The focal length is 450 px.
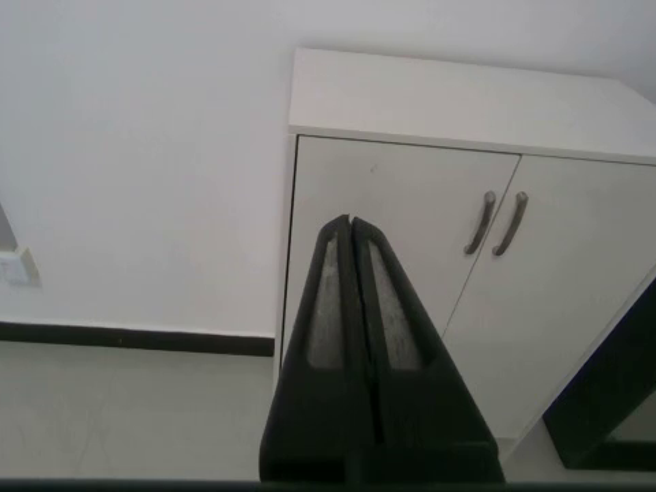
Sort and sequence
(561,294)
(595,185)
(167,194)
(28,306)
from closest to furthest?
(595,185)
(561,294)
(167,194)
(28,306)

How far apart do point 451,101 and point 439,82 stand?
68 mm

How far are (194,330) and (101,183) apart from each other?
438 millimetres

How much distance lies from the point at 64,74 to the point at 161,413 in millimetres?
740

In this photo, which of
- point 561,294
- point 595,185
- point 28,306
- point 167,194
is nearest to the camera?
point 595,185

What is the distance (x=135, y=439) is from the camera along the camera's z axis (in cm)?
97.5

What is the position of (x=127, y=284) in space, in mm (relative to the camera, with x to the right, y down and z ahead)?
(-455, 88, 997)

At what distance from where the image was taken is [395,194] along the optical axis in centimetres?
51.8

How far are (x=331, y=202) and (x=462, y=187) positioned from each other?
0.151 m

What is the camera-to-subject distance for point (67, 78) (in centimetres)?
69.8

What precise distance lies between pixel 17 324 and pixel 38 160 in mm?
502

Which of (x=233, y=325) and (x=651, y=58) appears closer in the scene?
(x=651, y=58)

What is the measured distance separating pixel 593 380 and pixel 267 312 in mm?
719

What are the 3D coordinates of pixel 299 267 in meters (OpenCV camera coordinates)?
(-0.037, 0.027, 0.572)

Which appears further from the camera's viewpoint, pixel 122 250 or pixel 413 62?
pixel 122 250

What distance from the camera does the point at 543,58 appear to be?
717mm

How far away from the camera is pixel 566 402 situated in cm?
102.4

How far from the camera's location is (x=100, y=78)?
701 millimetres

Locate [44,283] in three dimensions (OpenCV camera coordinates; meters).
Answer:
(-0.641, 0.085, 0.985)

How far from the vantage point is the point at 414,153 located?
0.485 m

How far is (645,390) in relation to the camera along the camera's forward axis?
801 millimetres

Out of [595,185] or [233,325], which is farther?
[233,325]

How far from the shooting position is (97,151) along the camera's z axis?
78.1 centimetres
